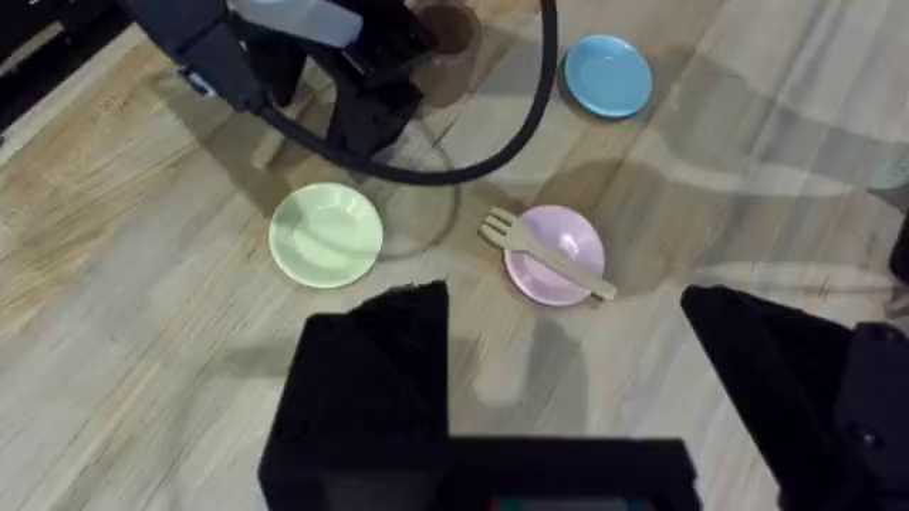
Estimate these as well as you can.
Question: Let me know whether the light-blue round plate exceeds 20 cm in width. Answer yes or no.
Answer: no

Question: Hey, which is nearer the camera, the small wooden fork or the light-blue round plate?
Answer: the small wooden fork

Question: Please determine how far apart the light-blue round plate at x=608, y=74 and the small wooden fork at x=547, y=256 are.
Answer: 18.4 cm

